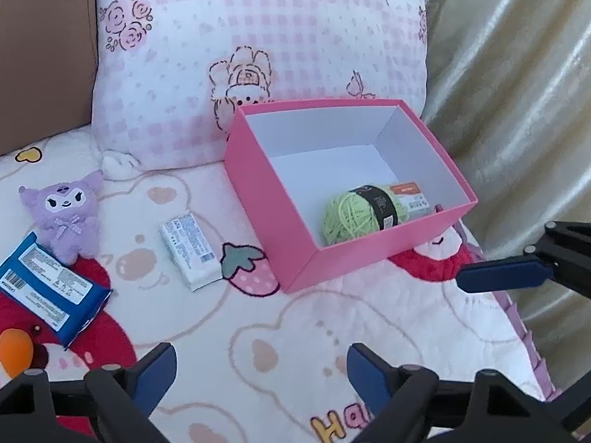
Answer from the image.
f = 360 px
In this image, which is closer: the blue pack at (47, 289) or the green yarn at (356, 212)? the blue pack
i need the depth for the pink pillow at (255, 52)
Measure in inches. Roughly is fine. 17 in
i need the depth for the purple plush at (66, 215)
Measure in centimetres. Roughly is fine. 36 cm
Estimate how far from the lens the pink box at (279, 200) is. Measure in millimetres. 363 mm
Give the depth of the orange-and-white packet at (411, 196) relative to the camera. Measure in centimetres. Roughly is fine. 50 cm
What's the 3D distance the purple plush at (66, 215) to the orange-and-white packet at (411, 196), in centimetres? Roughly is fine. 47 cm
